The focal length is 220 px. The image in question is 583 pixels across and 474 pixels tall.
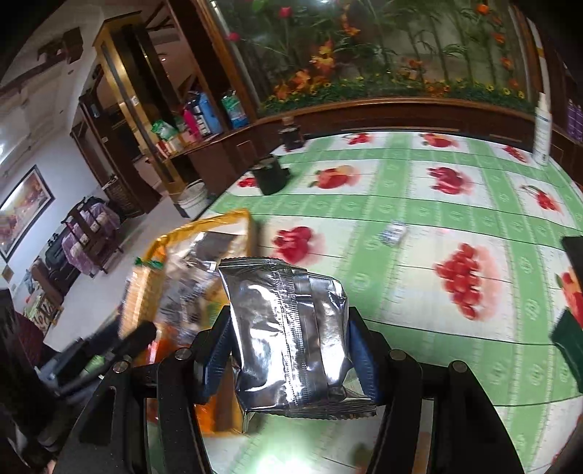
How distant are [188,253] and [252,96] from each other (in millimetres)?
1358

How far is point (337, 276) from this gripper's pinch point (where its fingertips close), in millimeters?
119

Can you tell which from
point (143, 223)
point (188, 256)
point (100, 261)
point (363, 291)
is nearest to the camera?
point (363, 291)

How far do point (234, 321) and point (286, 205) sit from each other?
0.290 metres

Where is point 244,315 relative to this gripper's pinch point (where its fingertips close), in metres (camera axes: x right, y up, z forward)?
(-0.023, 0.005, -0.022)

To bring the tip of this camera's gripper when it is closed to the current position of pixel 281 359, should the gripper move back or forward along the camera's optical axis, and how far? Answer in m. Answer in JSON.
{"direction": "back", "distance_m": 0.034}

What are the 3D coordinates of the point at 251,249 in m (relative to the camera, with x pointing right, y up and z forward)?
(-0.046, 0.003, 0.278)

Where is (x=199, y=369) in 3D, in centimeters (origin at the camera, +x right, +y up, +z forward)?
(-3.2, -4.3, 7.0)

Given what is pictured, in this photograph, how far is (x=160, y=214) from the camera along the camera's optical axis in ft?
9.318

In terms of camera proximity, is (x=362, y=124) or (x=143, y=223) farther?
(x=143, y=223)

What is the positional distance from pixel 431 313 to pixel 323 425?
0.441ft

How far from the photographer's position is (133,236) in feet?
8.912

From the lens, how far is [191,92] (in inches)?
54.64

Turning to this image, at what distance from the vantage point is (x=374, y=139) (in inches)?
18.28

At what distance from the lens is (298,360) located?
3.72 inches

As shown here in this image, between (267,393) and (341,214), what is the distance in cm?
26.4

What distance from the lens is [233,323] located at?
10.6cm

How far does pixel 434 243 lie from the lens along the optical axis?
0.217 meters

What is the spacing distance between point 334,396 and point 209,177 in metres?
1.804

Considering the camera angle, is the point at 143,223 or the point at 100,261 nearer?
the point at 100,261

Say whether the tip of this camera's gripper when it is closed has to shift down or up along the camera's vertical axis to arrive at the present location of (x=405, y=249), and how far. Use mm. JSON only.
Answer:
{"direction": "up", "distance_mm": 39}

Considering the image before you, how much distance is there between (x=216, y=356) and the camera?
3.19 inches

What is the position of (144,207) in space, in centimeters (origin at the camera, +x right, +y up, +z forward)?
(-241.7, 74.9, 317.3)

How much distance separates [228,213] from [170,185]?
2.173 meters

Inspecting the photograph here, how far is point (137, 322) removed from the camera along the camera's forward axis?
0.143 m

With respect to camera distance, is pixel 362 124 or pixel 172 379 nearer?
pixel 172 379

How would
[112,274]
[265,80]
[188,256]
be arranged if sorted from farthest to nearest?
1. [112,274]
2. [265,80]
3. [188,256]
